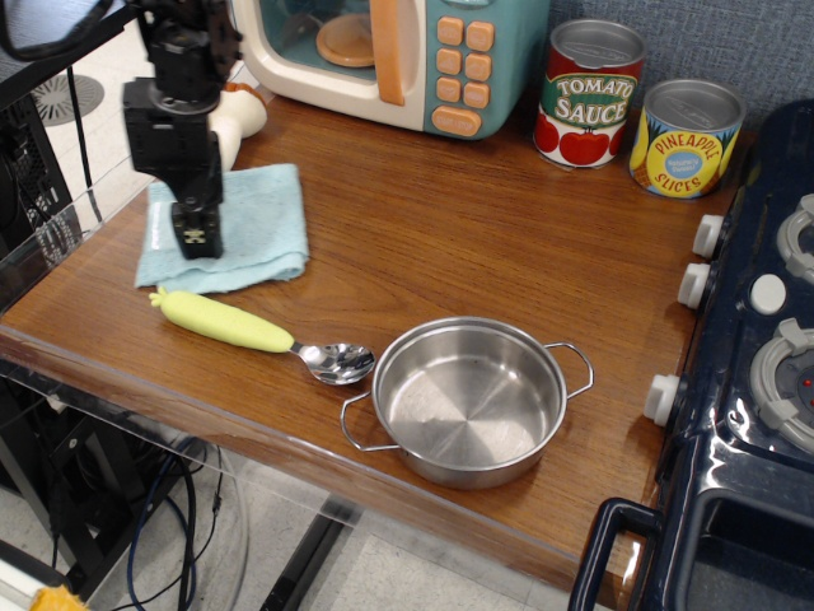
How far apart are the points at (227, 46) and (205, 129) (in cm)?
5.0
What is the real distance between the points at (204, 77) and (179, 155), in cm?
5.6
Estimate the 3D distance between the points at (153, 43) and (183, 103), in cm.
3.6
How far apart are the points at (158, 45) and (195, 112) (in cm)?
4.0
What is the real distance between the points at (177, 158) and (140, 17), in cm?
8.6
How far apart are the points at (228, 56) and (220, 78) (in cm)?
1.3
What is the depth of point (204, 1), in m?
0.389
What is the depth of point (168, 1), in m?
0.360
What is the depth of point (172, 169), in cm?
46.9
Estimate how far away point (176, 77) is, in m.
0.431
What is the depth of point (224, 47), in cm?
42.9
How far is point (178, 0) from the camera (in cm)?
36.8
